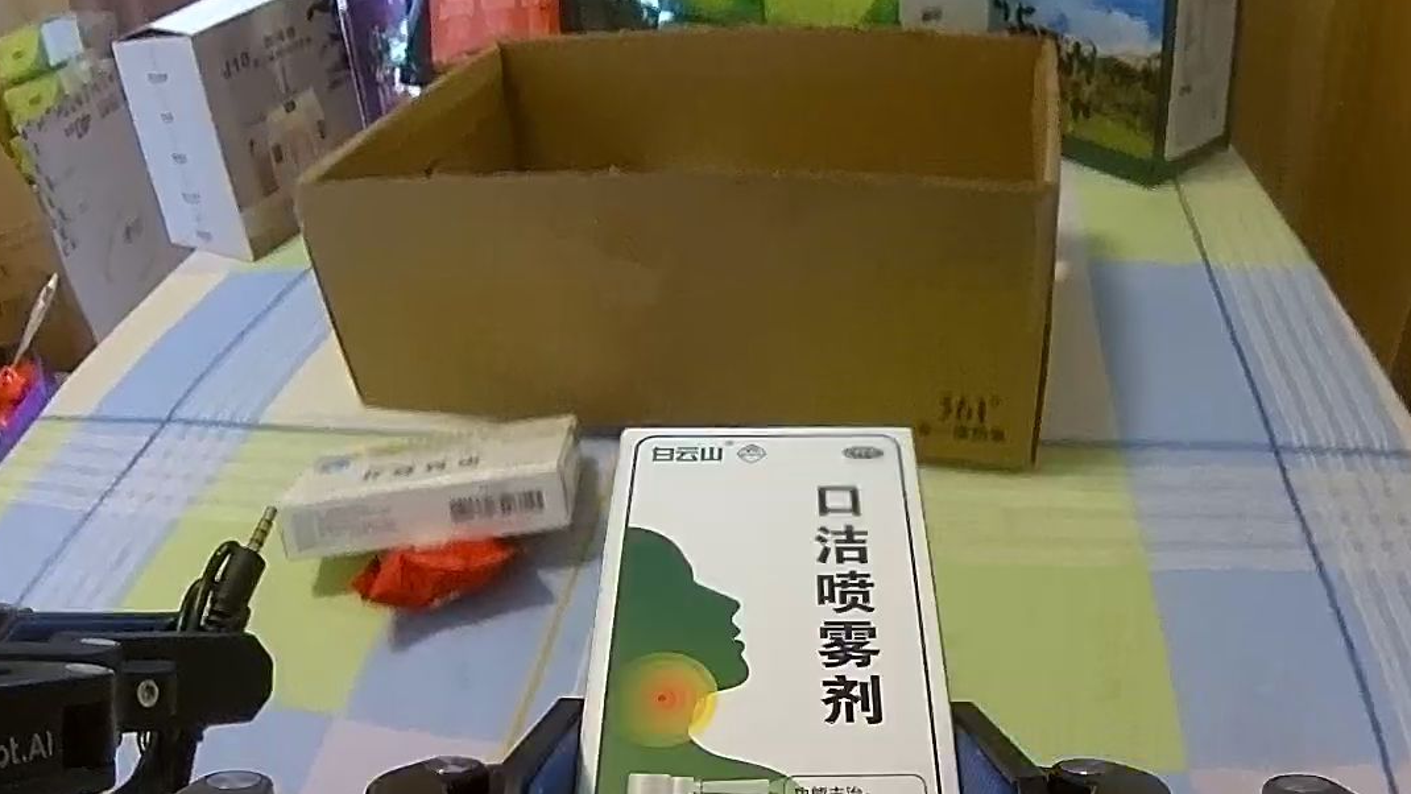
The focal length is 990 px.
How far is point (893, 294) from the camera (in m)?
0.369
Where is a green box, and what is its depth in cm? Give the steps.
Location: (769, 695)
Edges: (586, 708), (948, 717)
Apparent span = √((948 - 586)² + (717 - 708)²) = 362 px
Real span ≈ 4.9 cm
Depth = focal length · real span / apparent span = 990 · 4.9 / 362 = 13.4 cm
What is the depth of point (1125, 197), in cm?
61.2
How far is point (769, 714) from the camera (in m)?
0.130
